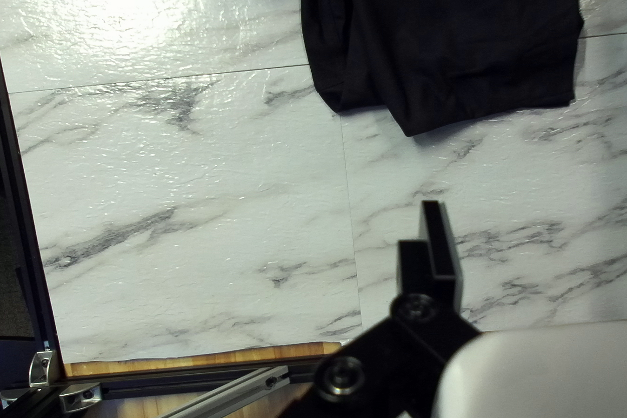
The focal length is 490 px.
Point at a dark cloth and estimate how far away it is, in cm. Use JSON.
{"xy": [439, 33], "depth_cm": 44.8}
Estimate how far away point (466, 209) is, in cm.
47.7
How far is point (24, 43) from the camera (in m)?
0.449
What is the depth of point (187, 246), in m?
0.480
